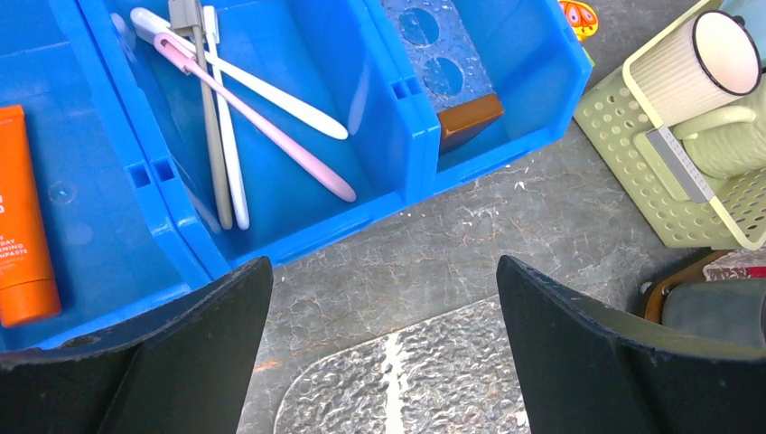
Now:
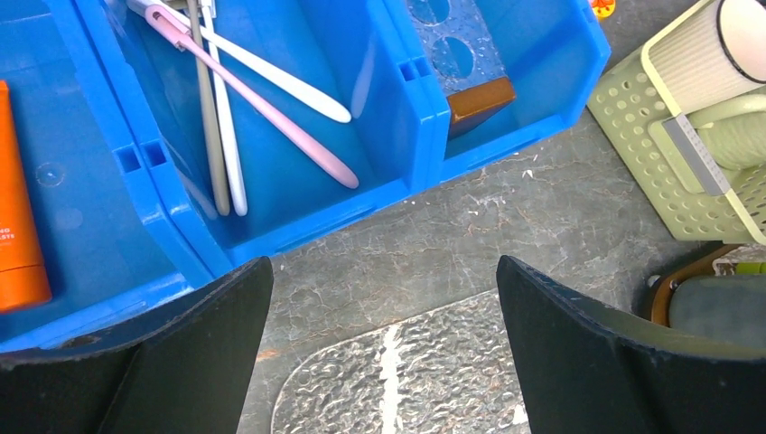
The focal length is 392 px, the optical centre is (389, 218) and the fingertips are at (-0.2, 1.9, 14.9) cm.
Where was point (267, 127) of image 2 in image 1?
[268, 144]
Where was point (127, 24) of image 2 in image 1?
[137, 51]
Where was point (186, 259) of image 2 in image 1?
[191, 269]
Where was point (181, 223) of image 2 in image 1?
[187, 235]
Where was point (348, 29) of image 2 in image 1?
[344, 52]
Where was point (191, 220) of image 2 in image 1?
[197, 231]
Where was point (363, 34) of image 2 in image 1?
[358, 57]
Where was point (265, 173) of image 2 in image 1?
[266, 188]
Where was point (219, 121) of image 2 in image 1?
[222, 139]
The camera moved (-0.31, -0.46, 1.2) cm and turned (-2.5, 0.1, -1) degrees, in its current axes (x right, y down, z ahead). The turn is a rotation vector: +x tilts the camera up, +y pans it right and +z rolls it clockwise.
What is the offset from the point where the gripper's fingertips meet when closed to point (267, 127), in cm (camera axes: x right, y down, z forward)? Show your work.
Match in image 1: (268, 144)
Lens distortion: small
Corrected for the turn = (268, 144) rotated by (2.5, -0.1, 1) degrees = (268, 124)
Parallax in y = 124 - 127 = -3 px, too small to triangulate
Estimated depth ≈ 30.8 cm
Right of the camera = (x - centre x) · depth / focal length = (267 - 389) · 30.8 / 392 = -9.6 cm
Down from the camera = (y - centre y) · depth / focal length = (127 - 218) · 30.8 / 392 = -7.2 cm
From the fingertips = (right, down, depth) - fingertips = (-9.6, -7.2, 30.8) - (-0.2, 1.9, 14.9) = (-9.4, -9.1, 15.9) cm
Would the fingertips close on that exact spot? no
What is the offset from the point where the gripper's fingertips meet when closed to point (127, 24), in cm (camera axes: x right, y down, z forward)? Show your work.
Match in image 1: (137, 51)
Lens distortion: small
Corrected for the turn = (137, 51) rotated by (2.5, -0.1, 1) degrees = (134, 26)
Parallax in x = 134 - 127 = 7 px, too small to triangulate
Estimated depth ≈ 25.0 cm
Right of the camera ≈ -16.9 cm
Down from the camera ≈ -12.5 cm
From the fingertips = (right, down, depth) - fingertips = (-16.9, -12.5, 25.0) - (-0.2, 1.9, 14.9) = (-16.7, -14.4, 10.1) cm
Would the fingertips close on that exact spot? no
